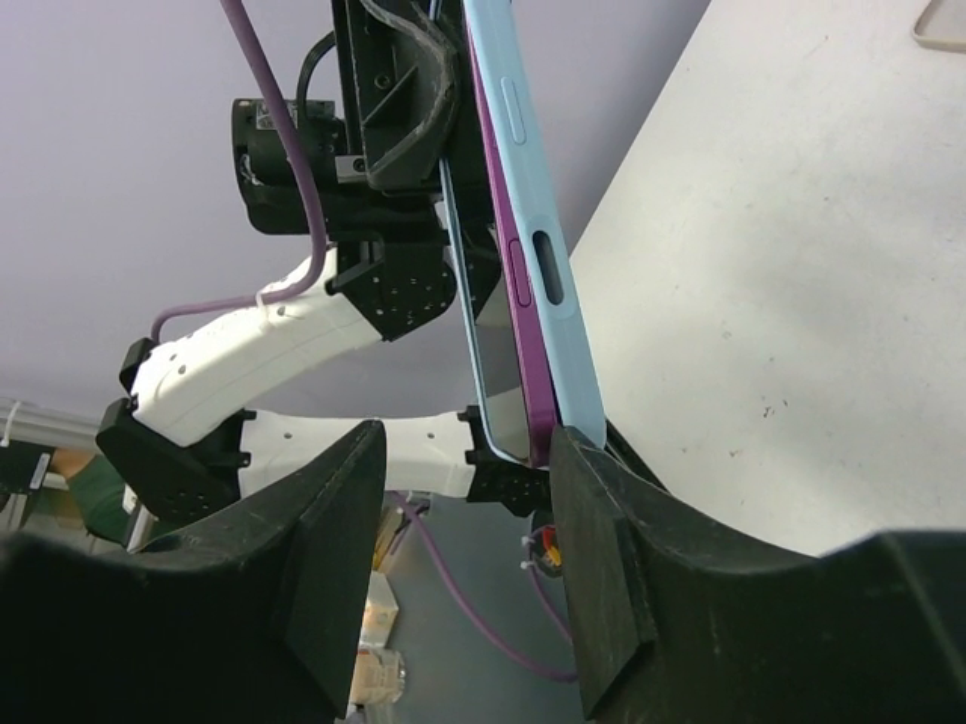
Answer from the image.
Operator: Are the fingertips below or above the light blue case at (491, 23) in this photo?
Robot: Below.
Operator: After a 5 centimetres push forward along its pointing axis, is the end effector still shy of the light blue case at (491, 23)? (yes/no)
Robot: Yes.
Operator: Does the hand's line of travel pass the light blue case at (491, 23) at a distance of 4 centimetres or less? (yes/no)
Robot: No.
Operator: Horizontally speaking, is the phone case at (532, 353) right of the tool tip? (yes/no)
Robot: Yes.
